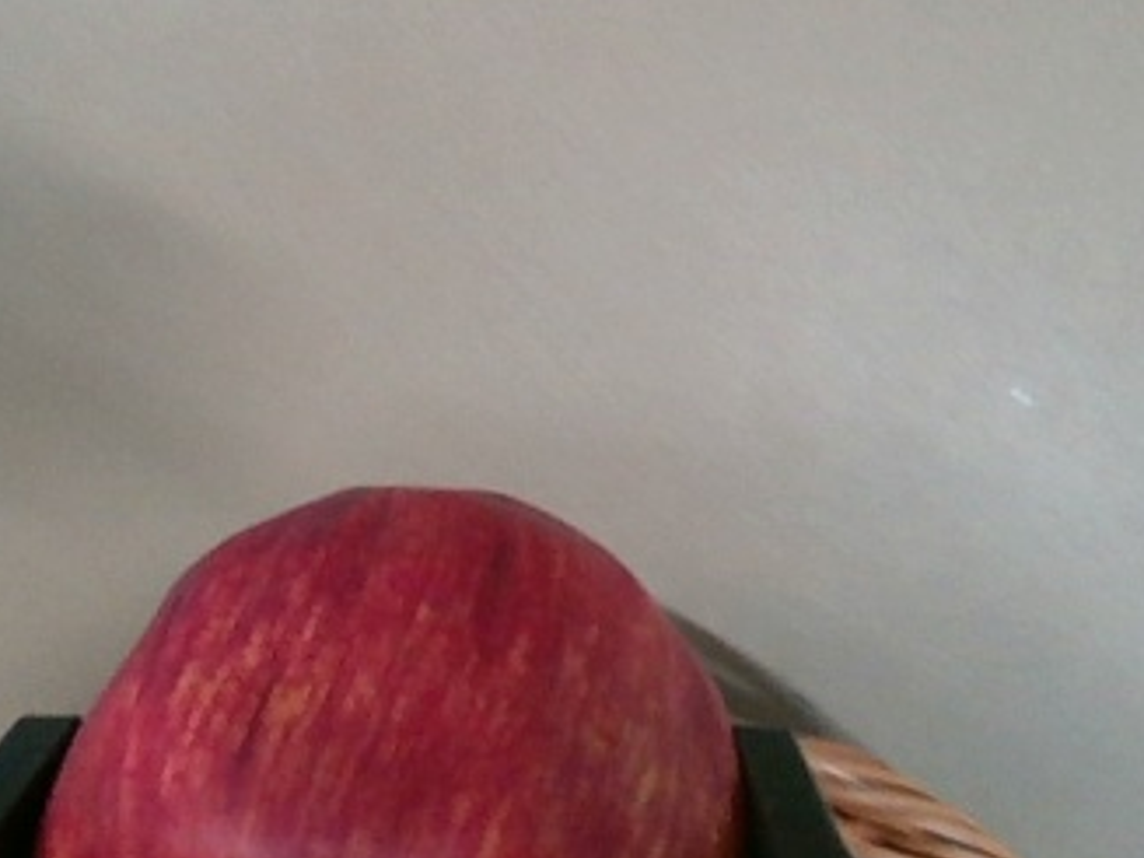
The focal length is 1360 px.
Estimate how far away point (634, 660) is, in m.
0.134
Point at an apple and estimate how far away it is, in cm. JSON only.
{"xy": [390, 842], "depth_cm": 11.2}
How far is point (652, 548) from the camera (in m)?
0.331
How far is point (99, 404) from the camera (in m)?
0.316
